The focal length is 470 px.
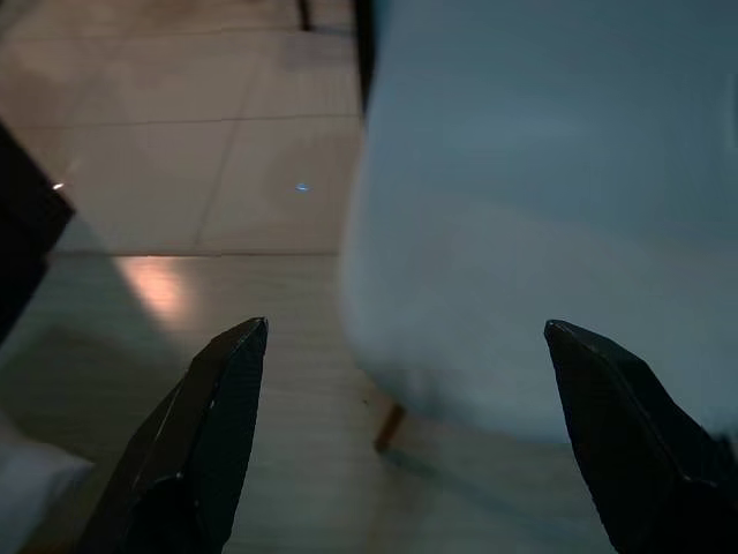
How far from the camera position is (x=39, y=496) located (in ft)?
1.297

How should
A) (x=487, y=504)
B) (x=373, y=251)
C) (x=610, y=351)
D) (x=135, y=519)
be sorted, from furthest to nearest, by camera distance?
(x=487, y=504) → (x=373, y=251) → (x=610, y=351) → (x=135, y=519)

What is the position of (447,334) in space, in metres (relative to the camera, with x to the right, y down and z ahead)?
(0.078, 0.063, 0.460)

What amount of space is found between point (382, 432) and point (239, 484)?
767mm

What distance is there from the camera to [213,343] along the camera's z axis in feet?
0.316

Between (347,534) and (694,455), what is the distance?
82.8 cm

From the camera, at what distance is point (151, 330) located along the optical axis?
96.7 cm

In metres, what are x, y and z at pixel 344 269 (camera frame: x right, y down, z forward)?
(-0.026, -0.001, 0.501)

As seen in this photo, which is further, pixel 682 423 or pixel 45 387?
pixel 45 387

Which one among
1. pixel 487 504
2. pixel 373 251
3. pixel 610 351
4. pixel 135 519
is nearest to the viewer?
pixel 135 519

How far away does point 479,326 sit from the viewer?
461 millimetres

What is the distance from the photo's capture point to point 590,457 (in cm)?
8.9

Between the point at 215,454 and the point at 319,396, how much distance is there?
835 mm

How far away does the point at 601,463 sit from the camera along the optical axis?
0.278 feet

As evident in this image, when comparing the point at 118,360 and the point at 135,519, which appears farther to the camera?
the point at 118,360

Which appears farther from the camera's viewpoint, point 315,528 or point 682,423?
point 315,528

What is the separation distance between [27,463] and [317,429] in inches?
20.75

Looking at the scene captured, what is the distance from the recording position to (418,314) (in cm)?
47.3

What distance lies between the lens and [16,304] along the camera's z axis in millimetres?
1012

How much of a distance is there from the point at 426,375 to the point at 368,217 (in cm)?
18.9

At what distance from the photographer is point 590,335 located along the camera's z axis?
0.098 meters

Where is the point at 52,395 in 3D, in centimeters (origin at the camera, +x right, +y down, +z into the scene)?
(-60.1, 23.7, 88.5)
